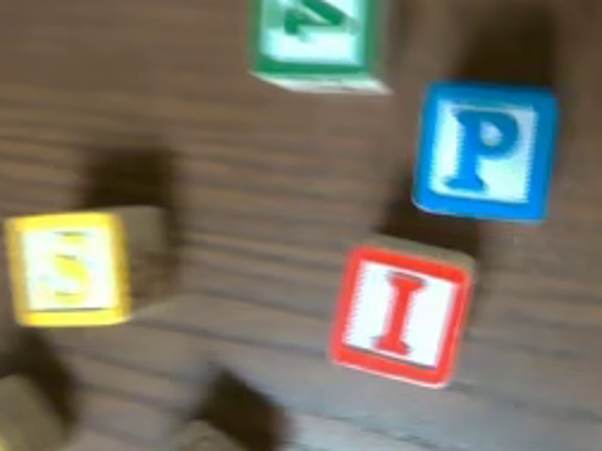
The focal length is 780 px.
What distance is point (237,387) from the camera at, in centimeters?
Estimated at 23.3 cm.
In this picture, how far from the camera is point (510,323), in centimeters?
It's 21.1 cm away.
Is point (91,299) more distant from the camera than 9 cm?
yes
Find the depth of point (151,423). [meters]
Its depth is about 0.242 m.
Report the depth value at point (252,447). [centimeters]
Looks like 23.3 cm.
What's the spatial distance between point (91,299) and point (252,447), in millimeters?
Straight line: 66 mm.
